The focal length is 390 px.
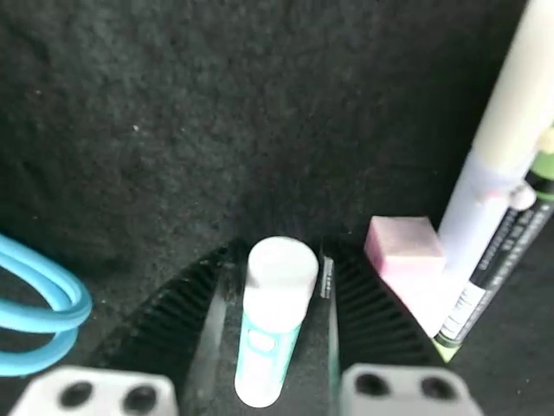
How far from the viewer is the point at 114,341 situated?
0.288 feet

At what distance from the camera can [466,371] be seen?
162 millimetres

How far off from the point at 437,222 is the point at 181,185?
0.070 meters

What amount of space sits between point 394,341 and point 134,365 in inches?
2.21

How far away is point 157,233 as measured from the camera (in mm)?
119

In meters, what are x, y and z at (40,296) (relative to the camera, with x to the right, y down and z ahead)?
(-0.086, 0.034, 0.146)

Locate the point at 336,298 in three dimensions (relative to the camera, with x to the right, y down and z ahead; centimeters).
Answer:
(1.7, 2.4, 10.2)

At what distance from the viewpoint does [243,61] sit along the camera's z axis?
8.1cm

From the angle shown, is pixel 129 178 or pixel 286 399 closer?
pixel 129 178

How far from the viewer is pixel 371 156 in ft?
0.311

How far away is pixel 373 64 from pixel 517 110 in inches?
1.15

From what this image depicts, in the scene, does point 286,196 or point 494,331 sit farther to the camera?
point 494,331

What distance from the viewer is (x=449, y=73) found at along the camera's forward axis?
0.262ft

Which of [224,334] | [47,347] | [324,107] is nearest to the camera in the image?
[324,107]

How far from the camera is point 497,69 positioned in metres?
0.079

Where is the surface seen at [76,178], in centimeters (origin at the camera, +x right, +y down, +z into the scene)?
(-5.3, -0.7, 10.6)

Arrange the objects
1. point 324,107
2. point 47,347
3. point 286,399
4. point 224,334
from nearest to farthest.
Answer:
point 324,107 < point 47,347 < point 224,334 < point 286,399

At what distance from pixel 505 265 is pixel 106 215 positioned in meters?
0.111

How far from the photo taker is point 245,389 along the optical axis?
15.2 cm

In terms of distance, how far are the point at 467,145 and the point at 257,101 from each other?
49 mm

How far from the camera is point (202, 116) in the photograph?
91 millimetres

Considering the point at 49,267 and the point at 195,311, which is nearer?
the point at 195,311

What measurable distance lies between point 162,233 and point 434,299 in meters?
0.083
